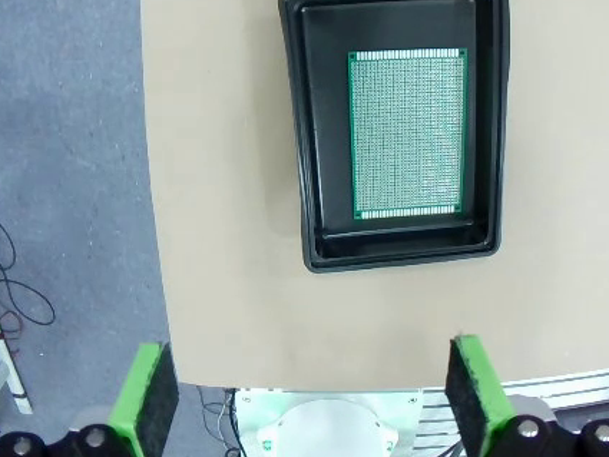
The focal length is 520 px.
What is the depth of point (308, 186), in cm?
33.2
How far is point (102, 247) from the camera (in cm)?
141.2
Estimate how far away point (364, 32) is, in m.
0.321
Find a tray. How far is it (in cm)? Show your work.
Pixel: (300, 129)
Edge pixels: (296, 130), (504, 110)
Apparent span = √((504 − 296)² + (130 − 110)²) = 209 px
Actual span ≈ 13.4 cm
Depth = focal length × actual span ÷ apparent span = 520 × 13.4 ÷ 209 = 33.3 cm
